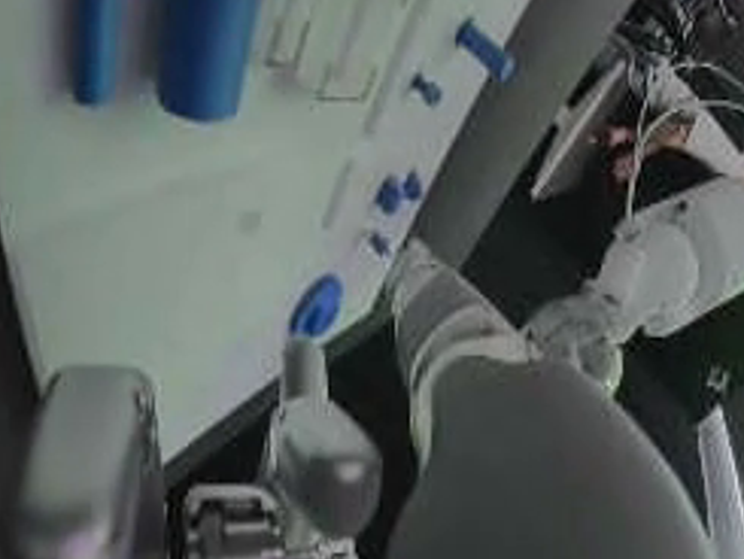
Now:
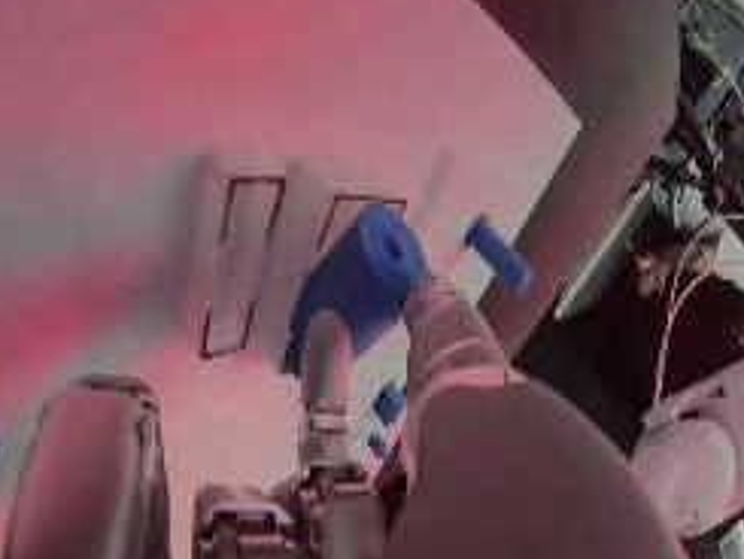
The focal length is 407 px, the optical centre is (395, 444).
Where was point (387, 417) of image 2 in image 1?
[389, 208]
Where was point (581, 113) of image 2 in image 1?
out of view
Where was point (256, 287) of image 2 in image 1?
[312, 13]
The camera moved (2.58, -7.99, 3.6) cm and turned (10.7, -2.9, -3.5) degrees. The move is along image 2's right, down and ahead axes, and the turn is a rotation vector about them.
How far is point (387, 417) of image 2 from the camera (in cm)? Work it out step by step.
In image 1: (389, 208)
Lens distortion: too large to triangulate
Estimated depth ≈ 29.3 cm
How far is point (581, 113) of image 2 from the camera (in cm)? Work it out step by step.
In image 1: out of view, so can't triangulate
Estimated depth ≈ 24.3 cm
